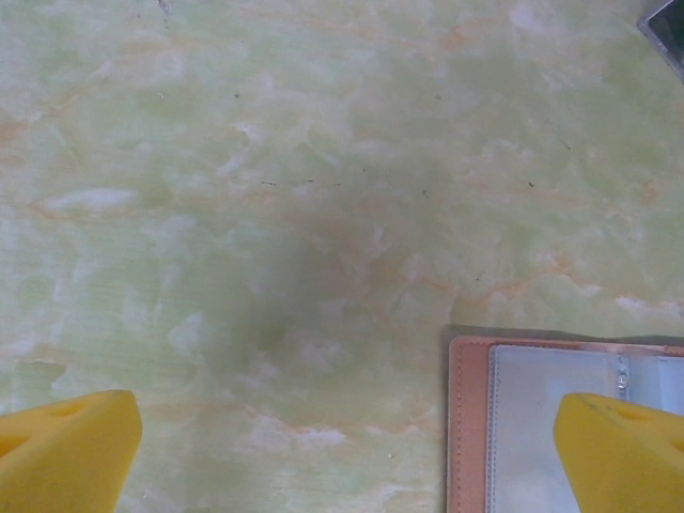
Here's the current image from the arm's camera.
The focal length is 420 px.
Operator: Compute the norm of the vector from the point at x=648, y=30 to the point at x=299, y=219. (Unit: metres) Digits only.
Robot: 0.216
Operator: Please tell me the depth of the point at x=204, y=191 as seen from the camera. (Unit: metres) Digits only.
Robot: 0.166
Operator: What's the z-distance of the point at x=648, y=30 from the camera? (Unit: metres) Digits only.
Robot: 0.223
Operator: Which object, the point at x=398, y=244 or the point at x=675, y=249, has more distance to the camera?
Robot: point at x=675, y=249
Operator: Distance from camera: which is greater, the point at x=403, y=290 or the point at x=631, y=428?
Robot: point at x=403, y=290
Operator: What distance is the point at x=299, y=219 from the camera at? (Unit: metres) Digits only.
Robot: 0.171
